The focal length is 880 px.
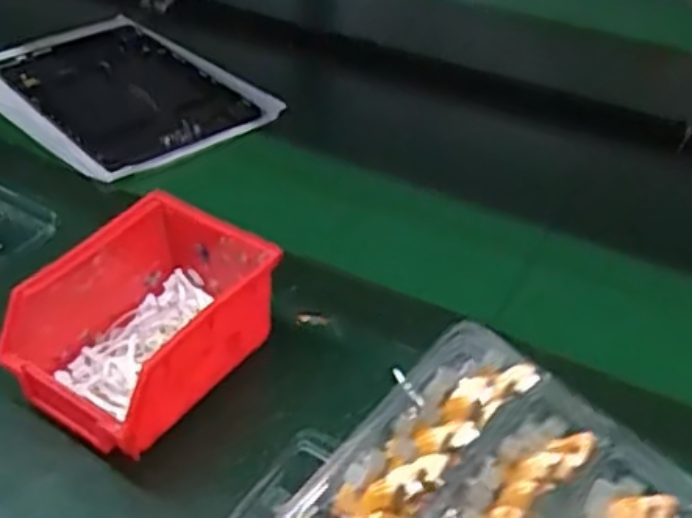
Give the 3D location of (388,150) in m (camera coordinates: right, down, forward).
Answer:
(0.043, -0.111, 0.892)

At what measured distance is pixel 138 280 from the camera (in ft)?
1.86

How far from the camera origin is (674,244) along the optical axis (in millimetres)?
813

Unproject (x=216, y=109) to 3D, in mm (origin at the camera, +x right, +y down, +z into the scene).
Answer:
(-118, -136, 796)

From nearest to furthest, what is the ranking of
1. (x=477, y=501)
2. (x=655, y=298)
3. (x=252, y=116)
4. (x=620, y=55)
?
1. (x=477, y=501)
2. (x=655, y=298)
3. (x=252, y=116)
4. (x=620, y=55)

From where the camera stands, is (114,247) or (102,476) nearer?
(102,476)

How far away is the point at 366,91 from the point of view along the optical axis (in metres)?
0.91

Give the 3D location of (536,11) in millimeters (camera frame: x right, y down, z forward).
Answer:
(266, -346, 1225)

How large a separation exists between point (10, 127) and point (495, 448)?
0.59m

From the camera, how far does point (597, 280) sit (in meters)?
0.64

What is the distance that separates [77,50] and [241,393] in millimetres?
549

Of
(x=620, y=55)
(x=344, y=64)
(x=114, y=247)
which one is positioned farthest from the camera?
(x=620, y=55)

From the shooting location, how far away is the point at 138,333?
0.56 m

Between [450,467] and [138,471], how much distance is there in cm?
19.6

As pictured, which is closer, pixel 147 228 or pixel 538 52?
pixel 147 228

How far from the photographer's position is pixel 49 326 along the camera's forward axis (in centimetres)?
51.9

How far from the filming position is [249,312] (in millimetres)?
536

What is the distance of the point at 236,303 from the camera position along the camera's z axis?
51.1 cm

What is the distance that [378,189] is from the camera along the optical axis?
70.9 cm

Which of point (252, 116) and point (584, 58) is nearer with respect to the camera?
point (252, 116)

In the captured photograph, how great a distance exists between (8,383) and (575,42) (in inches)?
38.48

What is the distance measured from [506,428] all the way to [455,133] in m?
0.53

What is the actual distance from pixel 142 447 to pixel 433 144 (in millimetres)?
496
